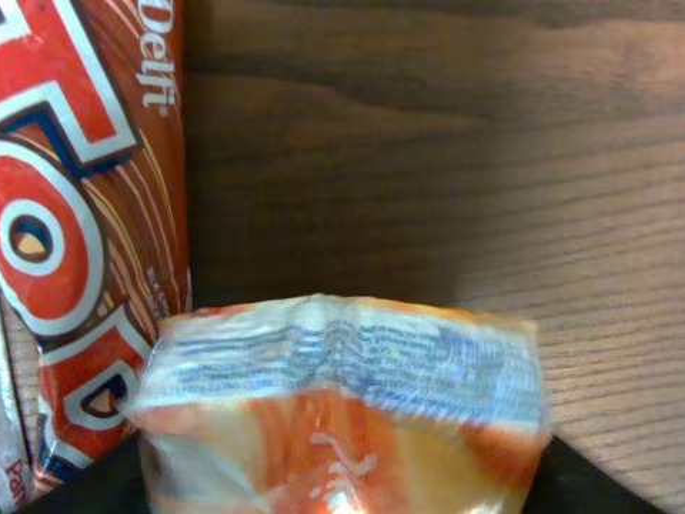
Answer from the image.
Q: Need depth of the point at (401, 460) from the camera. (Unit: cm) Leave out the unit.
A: 6.4
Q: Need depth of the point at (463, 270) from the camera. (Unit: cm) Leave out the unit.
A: 11.4
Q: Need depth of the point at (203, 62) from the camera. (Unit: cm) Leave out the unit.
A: 9.5
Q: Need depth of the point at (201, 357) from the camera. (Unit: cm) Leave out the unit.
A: 6.9
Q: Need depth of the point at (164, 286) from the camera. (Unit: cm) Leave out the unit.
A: 8.9
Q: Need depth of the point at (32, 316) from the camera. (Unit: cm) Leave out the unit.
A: 7.6
